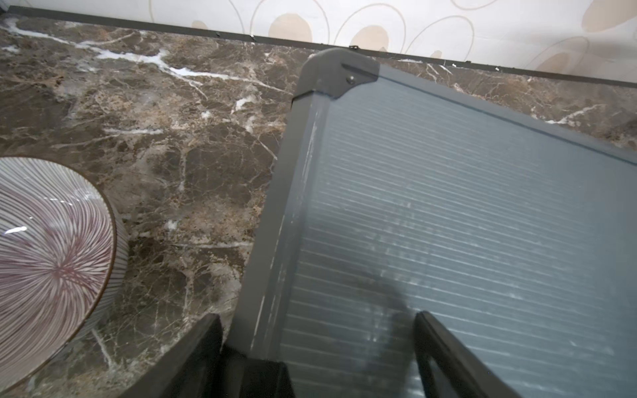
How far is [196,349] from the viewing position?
72 millimetres

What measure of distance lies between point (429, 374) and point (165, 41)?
1.111 ft

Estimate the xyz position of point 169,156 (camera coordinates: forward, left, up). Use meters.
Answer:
(0.203, 0.134, 0.036)

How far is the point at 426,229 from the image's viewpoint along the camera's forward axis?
10.9 cm

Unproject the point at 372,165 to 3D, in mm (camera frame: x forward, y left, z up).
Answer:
(114, -29, 16)

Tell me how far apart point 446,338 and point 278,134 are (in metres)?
0.20

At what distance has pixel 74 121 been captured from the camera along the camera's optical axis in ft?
0.64

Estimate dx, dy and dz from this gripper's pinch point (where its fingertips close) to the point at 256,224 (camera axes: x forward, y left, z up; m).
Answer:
(0.103, 0.053, 0.029)

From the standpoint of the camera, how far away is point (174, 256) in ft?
0.59

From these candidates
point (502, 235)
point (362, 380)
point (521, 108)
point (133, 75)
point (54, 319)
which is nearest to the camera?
point (362, 380)

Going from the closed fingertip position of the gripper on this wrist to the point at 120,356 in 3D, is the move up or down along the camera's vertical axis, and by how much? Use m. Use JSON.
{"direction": "down", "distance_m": 0.052}

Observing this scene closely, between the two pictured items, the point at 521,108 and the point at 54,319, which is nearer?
the point at 54,319

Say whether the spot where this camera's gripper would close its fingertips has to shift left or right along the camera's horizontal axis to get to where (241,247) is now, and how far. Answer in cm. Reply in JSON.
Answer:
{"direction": "left", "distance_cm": 6.4}

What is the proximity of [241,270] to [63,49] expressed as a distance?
0.877 ft

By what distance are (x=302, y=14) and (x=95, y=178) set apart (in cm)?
27.5

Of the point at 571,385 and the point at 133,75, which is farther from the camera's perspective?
the point at 133,75

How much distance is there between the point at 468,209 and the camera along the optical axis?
11.9cm

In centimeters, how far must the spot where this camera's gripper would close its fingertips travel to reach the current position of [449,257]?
6.9

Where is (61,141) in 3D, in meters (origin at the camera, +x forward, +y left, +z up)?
(0.189, 0.217, 0.046)

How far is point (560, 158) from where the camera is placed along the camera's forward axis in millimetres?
148

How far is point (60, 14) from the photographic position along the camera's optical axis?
0.778ft

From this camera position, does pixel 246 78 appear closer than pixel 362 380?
No

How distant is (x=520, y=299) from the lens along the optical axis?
10.9 cm

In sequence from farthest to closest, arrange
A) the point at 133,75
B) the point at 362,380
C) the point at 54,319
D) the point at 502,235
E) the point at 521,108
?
the point at 521,108, the point at 133,75, the point at 54,319, the point at 502,235, the point at 362,380

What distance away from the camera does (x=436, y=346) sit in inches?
3.07

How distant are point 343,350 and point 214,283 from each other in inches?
5.20

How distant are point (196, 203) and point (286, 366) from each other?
16.0 cm
